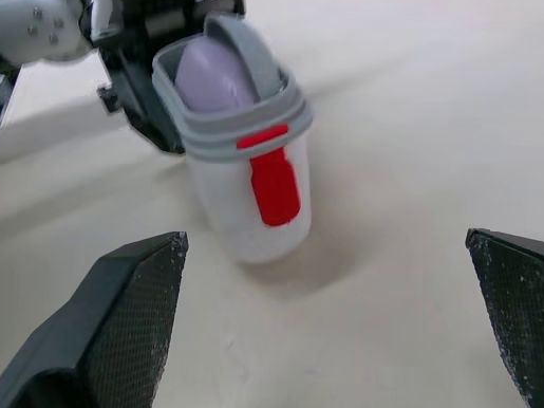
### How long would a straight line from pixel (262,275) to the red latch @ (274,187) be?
Straight line: 46 mm.

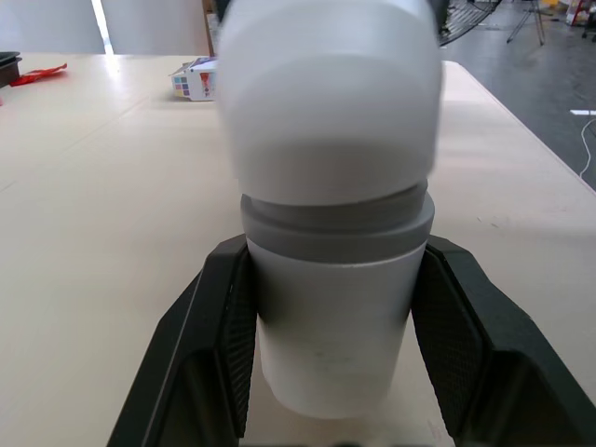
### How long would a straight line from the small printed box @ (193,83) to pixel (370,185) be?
Straight line: 373 mm.

